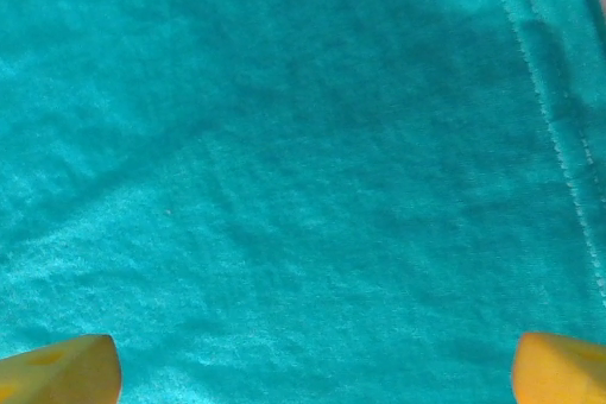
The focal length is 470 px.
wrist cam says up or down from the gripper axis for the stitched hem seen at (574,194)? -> Up.
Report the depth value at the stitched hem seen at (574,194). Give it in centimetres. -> 11.6 centimetres.
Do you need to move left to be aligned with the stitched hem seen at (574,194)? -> No.
